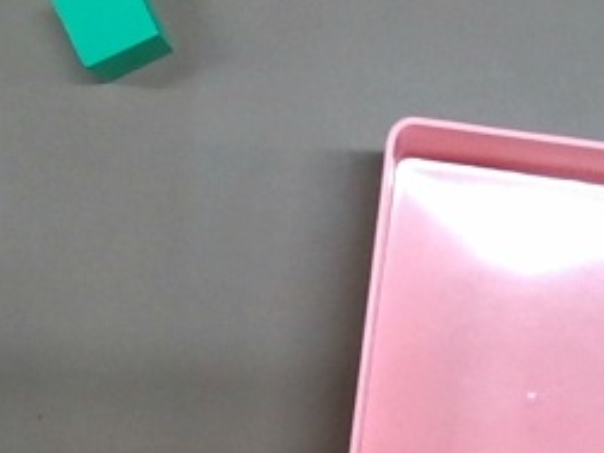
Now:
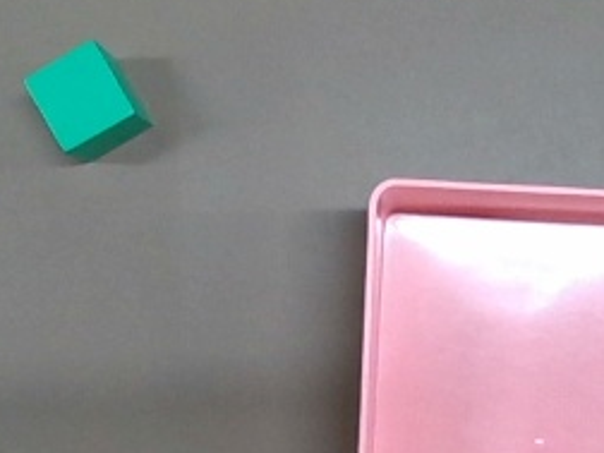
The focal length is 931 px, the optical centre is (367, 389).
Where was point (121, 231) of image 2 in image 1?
[134, 155]
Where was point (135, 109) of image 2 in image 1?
[158, 30]
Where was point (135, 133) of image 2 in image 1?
[156, 55]
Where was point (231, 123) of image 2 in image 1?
[252, 55]
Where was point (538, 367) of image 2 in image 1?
[536, 322]
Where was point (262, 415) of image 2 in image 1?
[261, 350]
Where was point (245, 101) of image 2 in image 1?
[268, 34]
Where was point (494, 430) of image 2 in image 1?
[489, 380]
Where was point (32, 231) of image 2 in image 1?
[45, 148]
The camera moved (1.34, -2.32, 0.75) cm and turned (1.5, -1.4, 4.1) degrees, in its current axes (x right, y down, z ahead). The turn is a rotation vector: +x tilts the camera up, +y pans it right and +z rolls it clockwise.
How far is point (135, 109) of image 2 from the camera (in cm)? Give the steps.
Same point in image 1: (158, 30)
Lens distortion: small
Corrected for the turn = (158, 30) rotated by (-1.5, 1.4, -4.1) degrees = (160, 74)
Disparity in y = 74 - 109 = -35 px
Pixels from centre = 74 - 389 = -315 px
Depth = (focal length · move down - pixels from centre · move ahead) / disparity = (931 · (-2.32) - (-315) · 0.75) / (-35) = (-2159.92 - (-236.25)) / (-35) = -1923.67 / (-35) = 55.0 cm
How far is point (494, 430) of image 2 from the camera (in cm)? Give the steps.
Same point in image 1: (489, 380)
Lens distortion: small
Corrected for the turn = (489, 380) rotated by (-1.5, 1.4, -4.1) degrees = (512, 395)
Disparity in y = 395 - 430 = -35 px
Pixels from centre = 395 - 389 = 6 px
Depth = (focal length · move down - pixels from centre · move ahead) / disparity = (931 · (-2.32) - 6 · 0.75) / (-35) = (-2159.92 - 4.5) / (-35) = -2164.42 / (-35) = 61.8 cm
